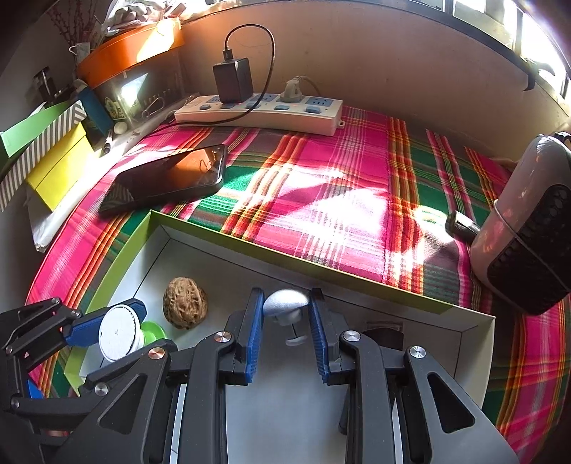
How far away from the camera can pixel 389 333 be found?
0.320 ft

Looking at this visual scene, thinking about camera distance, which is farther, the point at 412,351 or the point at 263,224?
the point at 263,224

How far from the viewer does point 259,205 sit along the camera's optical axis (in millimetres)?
181

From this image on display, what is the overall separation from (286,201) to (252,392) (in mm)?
143

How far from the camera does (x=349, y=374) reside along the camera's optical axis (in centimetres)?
6.5

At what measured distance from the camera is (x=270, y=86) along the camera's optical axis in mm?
351

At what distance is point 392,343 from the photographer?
0.094 m

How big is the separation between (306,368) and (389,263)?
0.091 meters

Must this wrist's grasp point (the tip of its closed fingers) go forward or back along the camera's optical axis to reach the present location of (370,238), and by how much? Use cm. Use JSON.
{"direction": "forward", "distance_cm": 2.7}

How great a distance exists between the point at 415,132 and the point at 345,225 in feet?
0.750

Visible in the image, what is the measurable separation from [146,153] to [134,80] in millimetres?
203

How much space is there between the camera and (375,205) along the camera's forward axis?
0.575 ft

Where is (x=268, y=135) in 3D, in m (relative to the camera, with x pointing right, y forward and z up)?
(-0.019, 0.246, 0.127)

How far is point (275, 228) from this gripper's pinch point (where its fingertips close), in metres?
0.058

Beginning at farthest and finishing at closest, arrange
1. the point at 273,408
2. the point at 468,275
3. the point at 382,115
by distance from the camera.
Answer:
the point at 382,115
the point at 468,275
the point at 273,408

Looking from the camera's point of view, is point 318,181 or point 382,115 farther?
point 382,115

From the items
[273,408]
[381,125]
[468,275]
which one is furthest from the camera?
[381,125]

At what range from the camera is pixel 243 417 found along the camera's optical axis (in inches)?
3.70

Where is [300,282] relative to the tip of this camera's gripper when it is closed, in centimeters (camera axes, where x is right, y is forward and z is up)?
(0.9, 0.1, 1.1)

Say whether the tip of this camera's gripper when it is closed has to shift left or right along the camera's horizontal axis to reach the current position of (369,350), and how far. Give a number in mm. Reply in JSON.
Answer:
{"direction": "right", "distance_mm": 30}

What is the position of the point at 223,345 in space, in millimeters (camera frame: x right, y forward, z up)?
(-22, 73, -39)

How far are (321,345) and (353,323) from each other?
5.4cm

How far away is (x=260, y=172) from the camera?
8.01 inches

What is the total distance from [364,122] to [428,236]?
0.197m

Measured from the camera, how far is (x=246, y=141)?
246 mm

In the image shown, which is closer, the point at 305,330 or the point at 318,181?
the point at 305,330

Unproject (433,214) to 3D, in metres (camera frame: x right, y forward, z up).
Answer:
(0.137, 0.168, 0.023)
